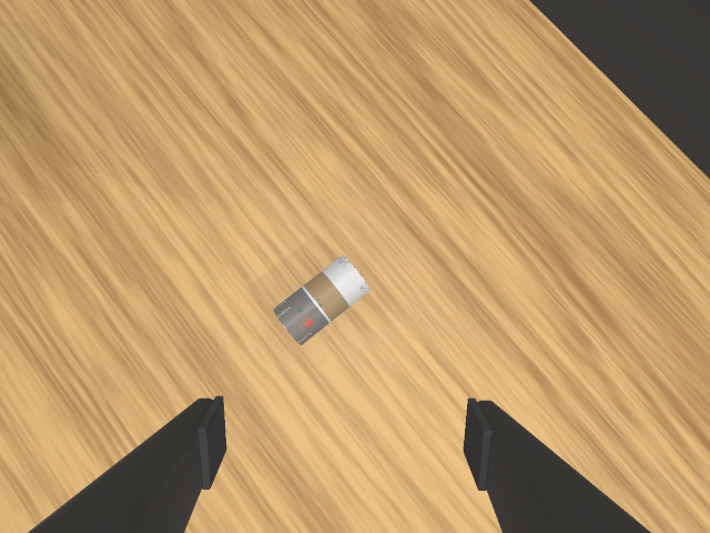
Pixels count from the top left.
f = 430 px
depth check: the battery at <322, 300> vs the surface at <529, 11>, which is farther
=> surface at <529, 11>
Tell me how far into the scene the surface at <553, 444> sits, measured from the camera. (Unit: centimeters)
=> 24.5
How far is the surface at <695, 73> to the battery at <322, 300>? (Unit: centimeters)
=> 149.8
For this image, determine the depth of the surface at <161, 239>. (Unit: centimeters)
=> 26.3
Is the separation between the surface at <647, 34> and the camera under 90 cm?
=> no
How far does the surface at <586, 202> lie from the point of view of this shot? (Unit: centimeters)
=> 27.2
